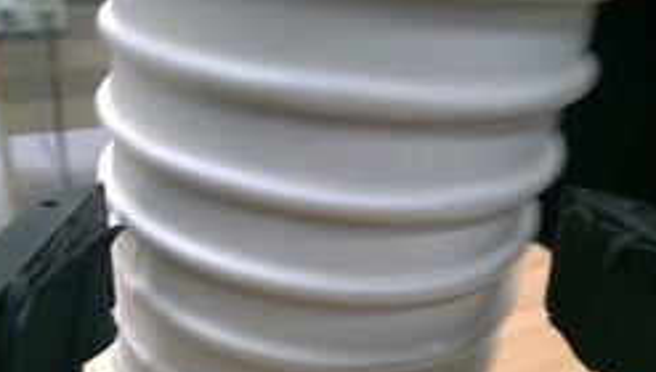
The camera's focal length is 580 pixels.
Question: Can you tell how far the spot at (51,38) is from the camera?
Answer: Maybe 53.3 inches.

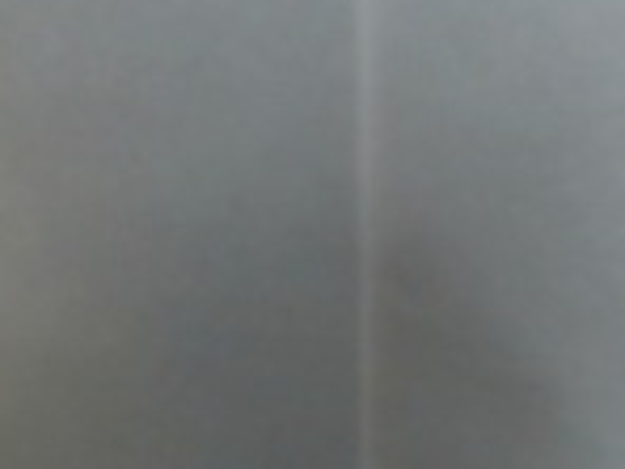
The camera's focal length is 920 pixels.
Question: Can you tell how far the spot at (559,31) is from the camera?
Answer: Maybe 1.7 inches.

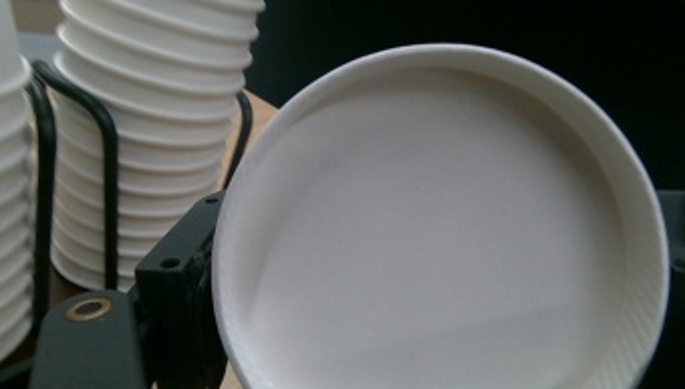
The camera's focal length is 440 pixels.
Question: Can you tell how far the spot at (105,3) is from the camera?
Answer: Maybe 7.2 inches.

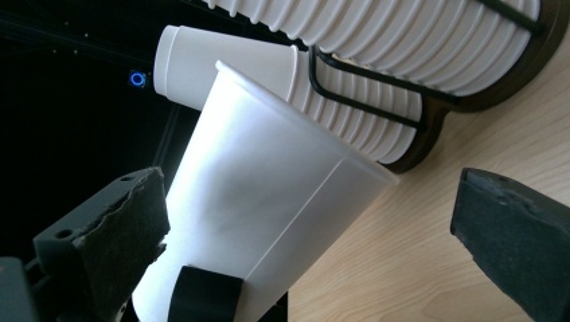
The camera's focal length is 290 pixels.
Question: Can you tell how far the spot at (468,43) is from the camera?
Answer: Maybe 7.3 inches.

